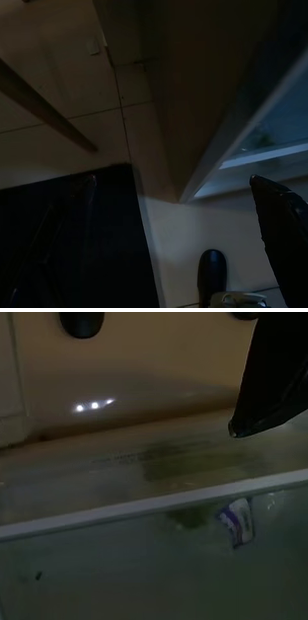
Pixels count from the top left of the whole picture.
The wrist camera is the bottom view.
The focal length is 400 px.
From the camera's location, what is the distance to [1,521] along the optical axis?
1.147ft

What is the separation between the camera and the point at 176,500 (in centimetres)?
38.1

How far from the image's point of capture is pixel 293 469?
406 millimetres

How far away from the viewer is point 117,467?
0.45 meters

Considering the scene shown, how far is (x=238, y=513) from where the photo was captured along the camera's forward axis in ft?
1.33

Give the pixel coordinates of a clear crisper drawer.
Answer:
[190,567]

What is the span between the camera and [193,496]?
1.261ft

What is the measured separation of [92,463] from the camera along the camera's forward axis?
18.65 inches

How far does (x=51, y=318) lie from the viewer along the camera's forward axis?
2.028 feet
